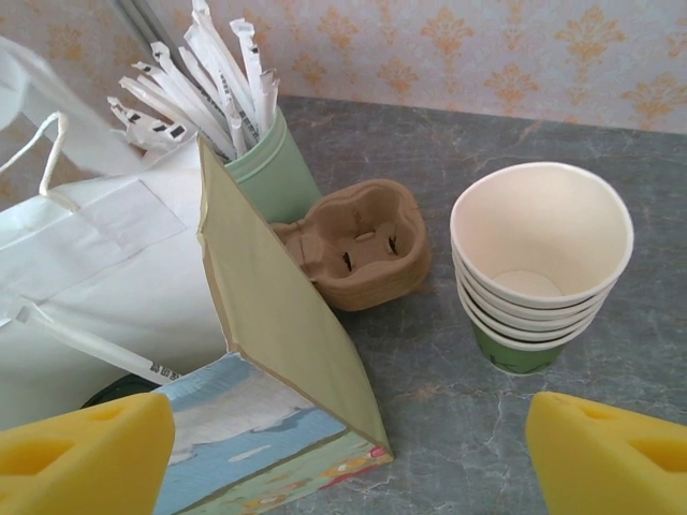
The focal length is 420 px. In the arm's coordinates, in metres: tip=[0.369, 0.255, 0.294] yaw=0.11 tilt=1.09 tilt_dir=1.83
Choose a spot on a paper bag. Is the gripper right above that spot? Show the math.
Paper bag: at (277, 421)
Spot straight below the gripper: (450, 504)
Offset right in the image: about -0.053 m
Offset up in the image: about 0.019 m
Image right, in the arm's axes = (cos(yaw), sin(yaw)) = (cos(0.11), sin(0.11)) = (0.994, 0.110)
Image up, in the arm's axes = (-sin(yaw), cos(yaw)) = (-0.110, 0.994)
Move = offset right * image right + offset up * image up = -0.053 * (0.994, 0.110) + 0.019 * (-0.110, 0.994) = (-0.055, 0.013) m
Target = tip + move = (0.369, 0.255) + (-0.055, 0.013) = (0.314, 0.268) m
Distance to move = sqrt((-0.055)^2 + 0.013^2) = 0.057 m
Lined up (within 0.02 m)? 0.057 >= 0.02, so no
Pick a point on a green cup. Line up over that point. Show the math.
Green cup: at (273, 176)
Spot straight below the gripper: (450, 504)
Offset right in the image: about -0.113 m
Offset up in the image: about 0.251 m
Image right, in the arm's axes = (cos(yaw), sin(yaw)) = (cos(0.11), sin(0.11)) = (0.994, 0.110)
Image up, in the arm's axes = (-sin(yaw), cos(yaw)) = (-0.110, 0.994)
Move = offset right * image right + offset up * image up = -0.113 * (0.994, 0.110) + 0.251 * (-0.110, 0.994) = (-0.140, 0.237) m
Target = tip + move = (0.369, 0.255) + (-0.140, 0.237) = (0.229, 0.492) m
Distance to move = sqrt((-0.140)^2 + 0.237^2) = 0.275 m
Already lined up (within 0.02 m)? 0.275 >= 0.02, so no
